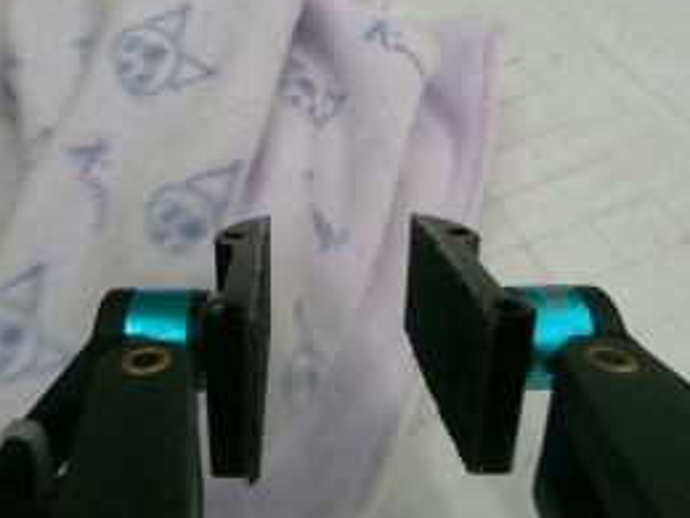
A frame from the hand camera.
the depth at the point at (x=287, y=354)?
6.5 inches
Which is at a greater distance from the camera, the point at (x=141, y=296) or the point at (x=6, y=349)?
the point at (x=6, y=349)
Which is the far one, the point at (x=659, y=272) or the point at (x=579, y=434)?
the point at (x=659, y=272)
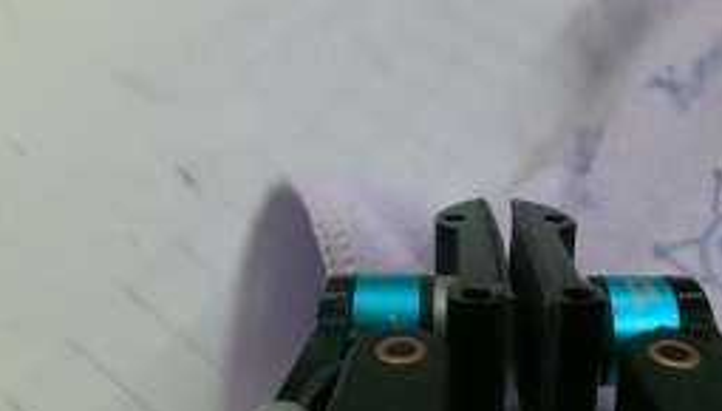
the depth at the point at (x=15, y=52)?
10.5 inches
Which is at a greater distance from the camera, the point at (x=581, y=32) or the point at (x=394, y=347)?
the point at (x=581, y=32)
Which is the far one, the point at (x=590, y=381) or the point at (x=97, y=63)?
the point at (x=97, y=63)
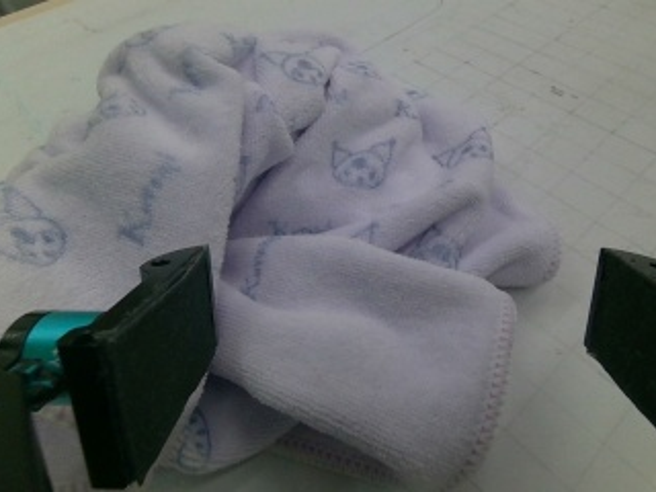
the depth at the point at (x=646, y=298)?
3.0 inches
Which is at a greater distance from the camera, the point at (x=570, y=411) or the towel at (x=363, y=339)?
the point at (x=570, y=411)
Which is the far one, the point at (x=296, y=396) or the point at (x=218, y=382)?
the point at (x=218, y=382)
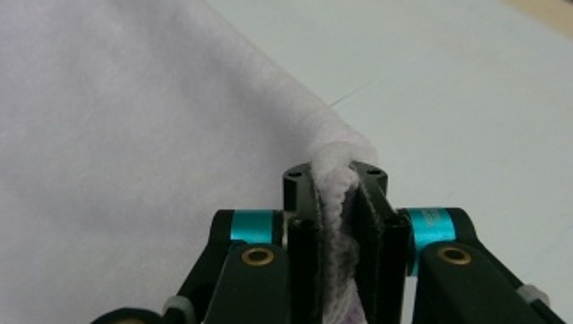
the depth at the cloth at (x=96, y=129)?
8.6 inches
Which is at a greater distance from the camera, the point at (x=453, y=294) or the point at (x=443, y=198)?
the point at (x=443, y=198)
